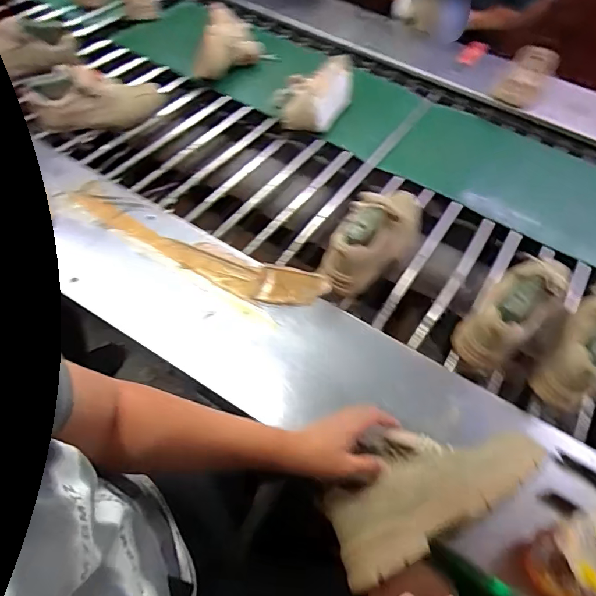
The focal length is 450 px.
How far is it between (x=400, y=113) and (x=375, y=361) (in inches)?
34.53

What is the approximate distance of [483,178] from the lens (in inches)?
49.64

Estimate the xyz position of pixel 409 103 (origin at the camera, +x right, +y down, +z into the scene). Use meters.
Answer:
(0.332, -0.579, 1.348)

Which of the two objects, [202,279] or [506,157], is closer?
[202,279]

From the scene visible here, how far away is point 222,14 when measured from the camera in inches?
53.90

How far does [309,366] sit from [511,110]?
107.5 cm

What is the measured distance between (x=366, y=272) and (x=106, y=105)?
767mm

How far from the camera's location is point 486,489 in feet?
1.680

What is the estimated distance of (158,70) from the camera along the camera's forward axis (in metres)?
1.377

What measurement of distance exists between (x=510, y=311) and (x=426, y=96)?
2.946ft

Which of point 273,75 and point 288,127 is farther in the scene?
point 273,75

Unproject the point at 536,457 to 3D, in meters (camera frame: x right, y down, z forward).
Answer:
(0.282, 0.188, 0.534)

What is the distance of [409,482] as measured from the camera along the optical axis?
538mm

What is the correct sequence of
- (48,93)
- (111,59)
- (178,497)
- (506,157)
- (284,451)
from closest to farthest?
1. (284,451)
2. (178,497)
3. (48,93)
4. (506,157)
5. (111,59)

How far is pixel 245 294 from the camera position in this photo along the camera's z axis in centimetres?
78.2

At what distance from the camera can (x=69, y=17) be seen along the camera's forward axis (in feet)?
5.074

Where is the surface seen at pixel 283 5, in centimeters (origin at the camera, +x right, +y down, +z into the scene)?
(-5.1, -100.0, 154.8)

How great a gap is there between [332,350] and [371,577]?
319 millimetres

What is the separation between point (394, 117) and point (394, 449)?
1.013 metres

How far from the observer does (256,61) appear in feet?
4.406

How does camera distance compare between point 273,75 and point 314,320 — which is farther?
point 273,75

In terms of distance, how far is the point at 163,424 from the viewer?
50.9 centimetres

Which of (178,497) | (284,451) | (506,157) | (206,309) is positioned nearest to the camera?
(284,451)
